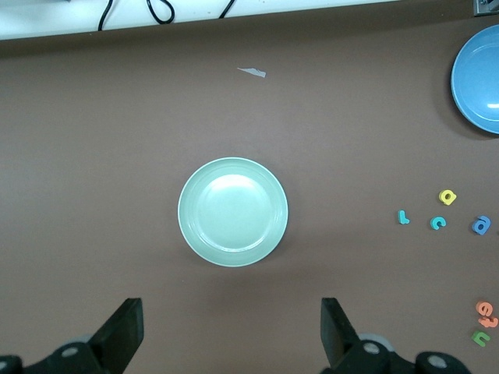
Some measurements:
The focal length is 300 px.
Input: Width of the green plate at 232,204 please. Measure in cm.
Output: About 19.7 centimeters.
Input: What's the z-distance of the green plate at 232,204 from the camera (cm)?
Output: About 56.3 centimeters.
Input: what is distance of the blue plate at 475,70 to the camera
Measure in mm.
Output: About 552 millimeters.
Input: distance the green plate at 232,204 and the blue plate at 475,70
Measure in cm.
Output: About 51.2 centimeters.
